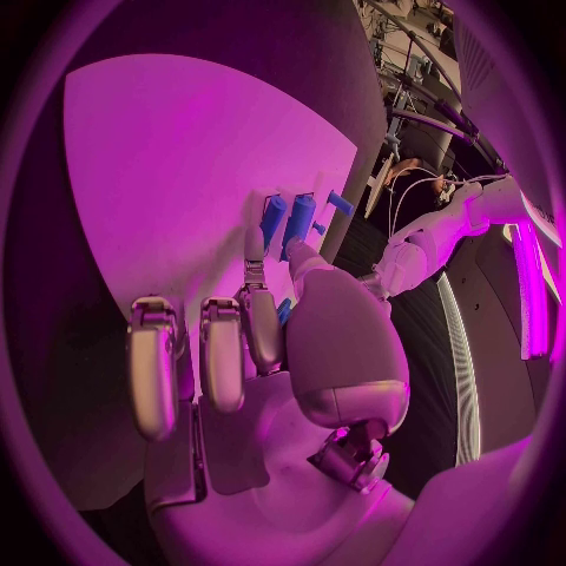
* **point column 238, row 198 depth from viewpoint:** 11.1 cm
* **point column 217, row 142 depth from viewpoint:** 7.5 cm
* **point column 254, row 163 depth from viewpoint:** 10.5 cm
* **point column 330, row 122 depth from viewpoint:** 15.1 cm
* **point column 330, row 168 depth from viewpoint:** 20.4 cm
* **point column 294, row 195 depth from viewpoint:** 14.1 cm
